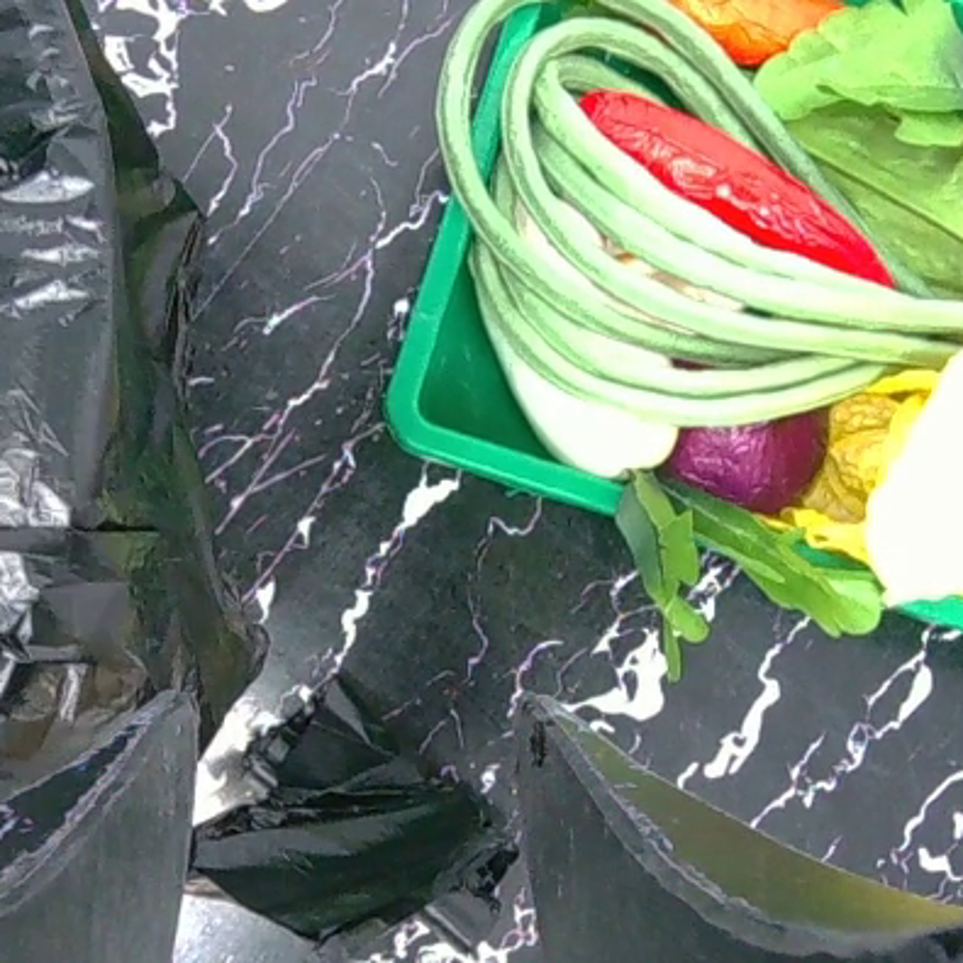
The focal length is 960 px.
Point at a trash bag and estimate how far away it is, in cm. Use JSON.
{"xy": [357, 842], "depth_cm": 35.0}
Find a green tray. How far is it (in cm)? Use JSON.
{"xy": [440, 371], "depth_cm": 39.3}
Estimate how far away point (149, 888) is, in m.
0.114
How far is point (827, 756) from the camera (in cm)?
43.2
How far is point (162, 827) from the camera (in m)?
0.120
